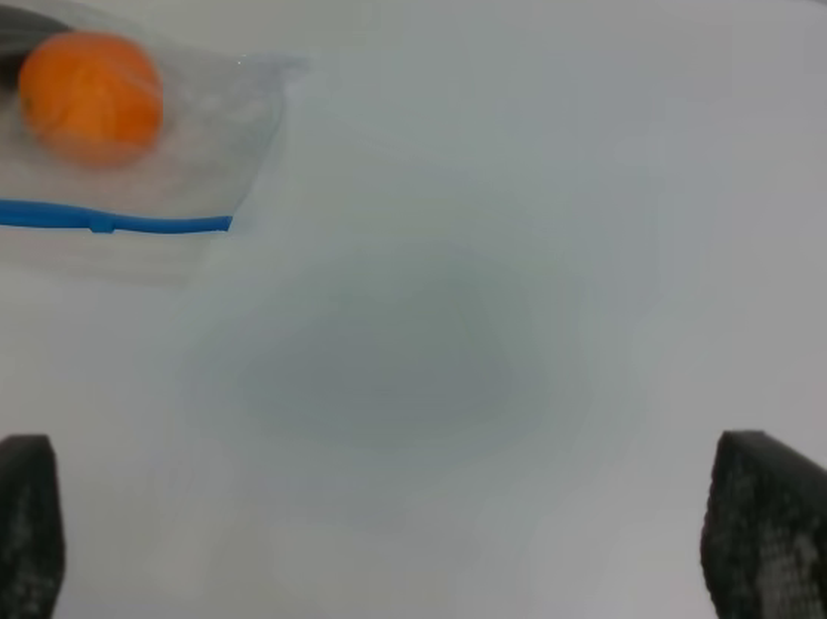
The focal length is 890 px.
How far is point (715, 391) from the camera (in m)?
0.436
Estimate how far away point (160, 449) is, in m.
0.414
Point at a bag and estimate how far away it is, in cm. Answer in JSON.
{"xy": [31, 111], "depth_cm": 49.3}
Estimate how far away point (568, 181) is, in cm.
53.4
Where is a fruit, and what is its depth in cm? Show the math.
Pixel: (91, 85)
Endpoints: (21, 99), (162, 99)
Apparent size = 162 - 21 = 141 px
True size ≈ 7.5 cm
Depth = focal length × true size / apparent size = 890 × 7.5 / 141 = 47.3 cm
